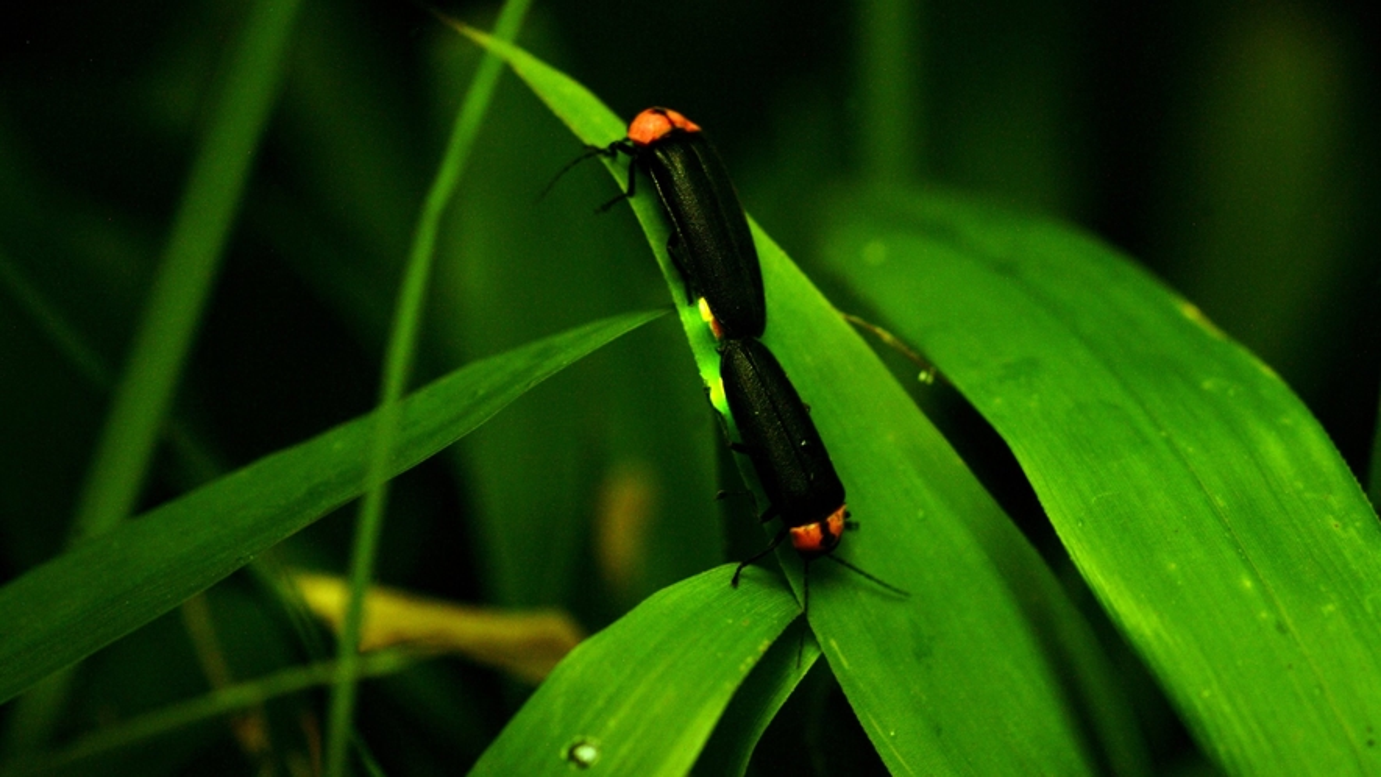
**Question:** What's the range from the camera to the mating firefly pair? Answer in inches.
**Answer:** 1.7

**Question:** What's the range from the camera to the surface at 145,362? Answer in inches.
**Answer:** 1.9

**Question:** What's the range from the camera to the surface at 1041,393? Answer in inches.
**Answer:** 1.6

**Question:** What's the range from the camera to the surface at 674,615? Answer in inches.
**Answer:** 1.4

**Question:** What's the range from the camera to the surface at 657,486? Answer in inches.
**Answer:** 2.2

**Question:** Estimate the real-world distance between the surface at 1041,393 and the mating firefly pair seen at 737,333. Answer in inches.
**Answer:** 0.5

